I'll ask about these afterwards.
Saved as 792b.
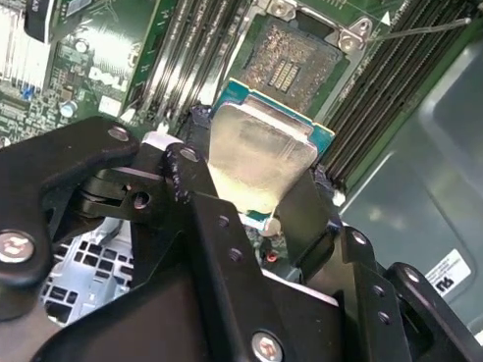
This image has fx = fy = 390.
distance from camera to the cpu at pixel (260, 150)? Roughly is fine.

Approx. 6 inches

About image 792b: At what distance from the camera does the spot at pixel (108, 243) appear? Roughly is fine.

Approx. 13 inches

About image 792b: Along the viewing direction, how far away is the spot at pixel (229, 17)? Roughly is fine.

Approx. 9 inches

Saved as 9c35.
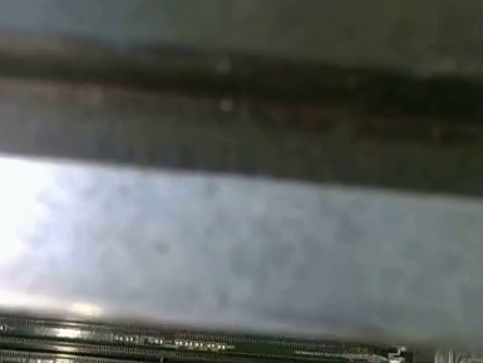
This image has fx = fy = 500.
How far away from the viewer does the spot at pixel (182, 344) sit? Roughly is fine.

Approx. 6 inches

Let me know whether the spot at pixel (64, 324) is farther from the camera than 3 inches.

Yep

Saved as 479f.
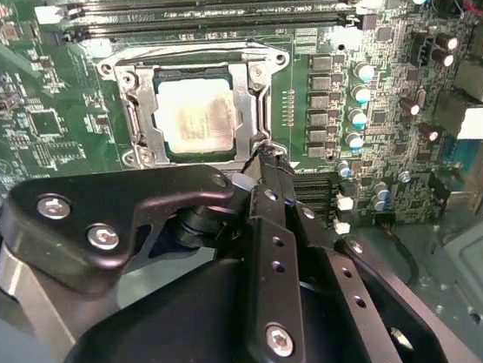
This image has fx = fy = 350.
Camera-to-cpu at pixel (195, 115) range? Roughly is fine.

Approx. 8 inches

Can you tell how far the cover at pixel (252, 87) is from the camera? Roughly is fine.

Approx. 7 inches

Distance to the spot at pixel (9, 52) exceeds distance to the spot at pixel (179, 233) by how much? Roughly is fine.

Approx. 3 inches

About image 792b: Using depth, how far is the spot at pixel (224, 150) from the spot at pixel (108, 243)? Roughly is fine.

Approx. 9 inches

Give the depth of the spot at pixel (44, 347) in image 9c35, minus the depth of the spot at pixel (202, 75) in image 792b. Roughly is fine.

-3 inches

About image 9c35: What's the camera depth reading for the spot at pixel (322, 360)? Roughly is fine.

Approx. 6 inches

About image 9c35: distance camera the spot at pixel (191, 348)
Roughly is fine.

Approx. 6 inches

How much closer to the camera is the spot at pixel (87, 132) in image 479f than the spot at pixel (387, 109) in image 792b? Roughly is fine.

2 inches

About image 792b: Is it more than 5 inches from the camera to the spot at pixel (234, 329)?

Nope

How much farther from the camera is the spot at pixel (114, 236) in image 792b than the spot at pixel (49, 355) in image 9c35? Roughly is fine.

7 inches

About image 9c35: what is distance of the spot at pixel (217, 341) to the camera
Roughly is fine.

Approx. 6 inches

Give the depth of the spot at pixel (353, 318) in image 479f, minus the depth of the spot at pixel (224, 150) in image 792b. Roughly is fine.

-3 inches

